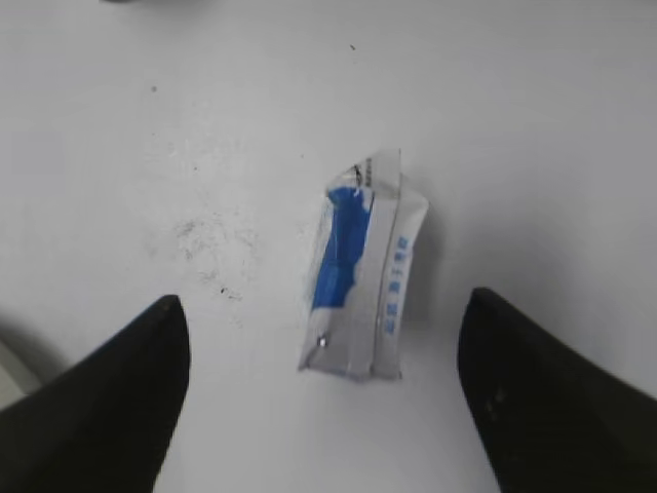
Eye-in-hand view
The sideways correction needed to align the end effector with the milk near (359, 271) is 12 mm to the right.
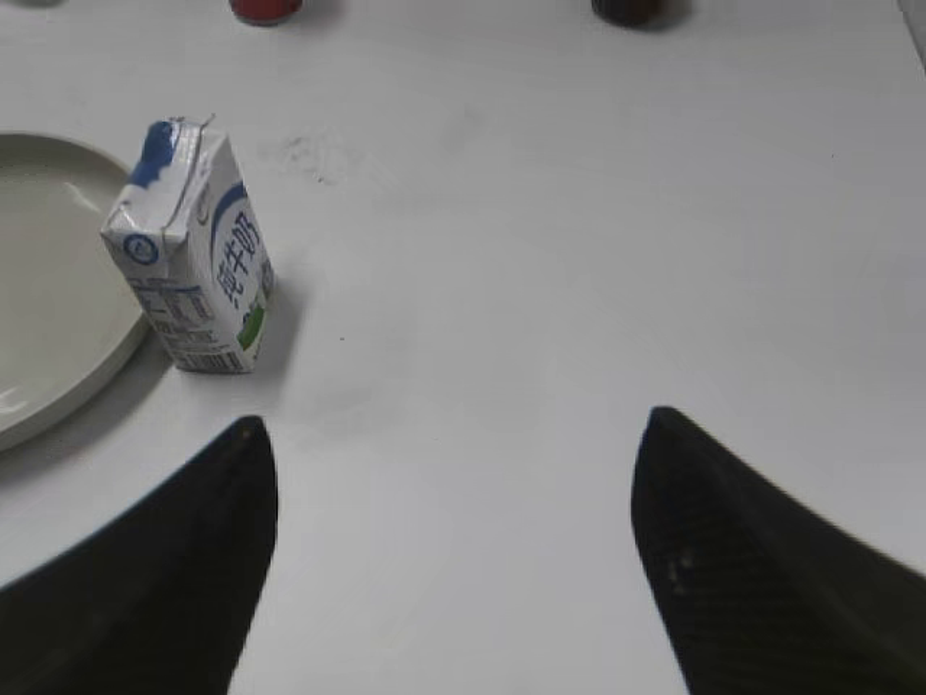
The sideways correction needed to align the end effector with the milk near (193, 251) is 94 mm to the left.
